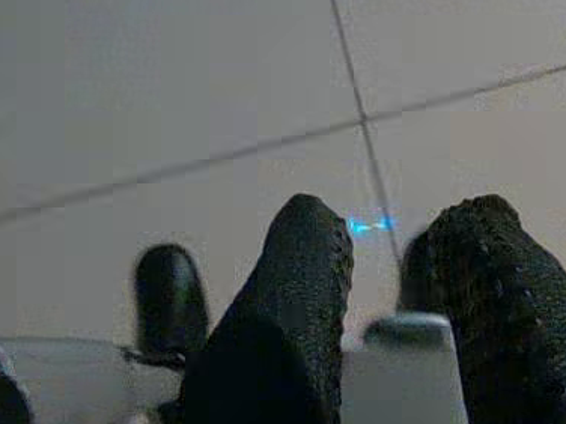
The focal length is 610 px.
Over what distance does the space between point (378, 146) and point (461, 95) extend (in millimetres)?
98

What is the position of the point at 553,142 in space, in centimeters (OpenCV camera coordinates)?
(26.7, -6.9, 56.0)

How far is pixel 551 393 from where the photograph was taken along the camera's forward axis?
0.059 metres

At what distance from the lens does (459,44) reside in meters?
0.580

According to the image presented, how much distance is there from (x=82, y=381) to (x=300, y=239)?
356 mm

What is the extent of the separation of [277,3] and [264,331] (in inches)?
23.92

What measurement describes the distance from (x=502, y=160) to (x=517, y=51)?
110mm

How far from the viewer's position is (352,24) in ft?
1.993

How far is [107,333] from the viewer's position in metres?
0.679

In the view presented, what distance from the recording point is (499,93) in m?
0.572

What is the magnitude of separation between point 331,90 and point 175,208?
20.9 cm

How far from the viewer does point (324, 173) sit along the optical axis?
61.9cm

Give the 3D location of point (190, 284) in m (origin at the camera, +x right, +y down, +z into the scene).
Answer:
(-0.092, 0.073, 0.633)

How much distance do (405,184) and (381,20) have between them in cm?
17.2

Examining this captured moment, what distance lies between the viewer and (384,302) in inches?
23.43

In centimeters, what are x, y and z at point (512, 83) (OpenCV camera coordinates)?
(23.0, -12.9, 56.9)

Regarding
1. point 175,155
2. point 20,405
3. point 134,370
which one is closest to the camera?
point 20,405

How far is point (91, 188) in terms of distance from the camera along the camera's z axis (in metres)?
0.684

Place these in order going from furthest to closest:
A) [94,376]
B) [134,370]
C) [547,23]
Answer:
[547,23] > [134,370] > [94,376]

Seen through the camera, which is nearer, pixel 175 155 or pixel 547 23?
pixel 547 23

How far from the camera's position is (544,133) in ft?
1.843

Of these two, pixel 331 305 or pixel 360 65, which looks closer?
pixel 331 305

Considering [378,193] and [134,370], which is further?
[378,193]
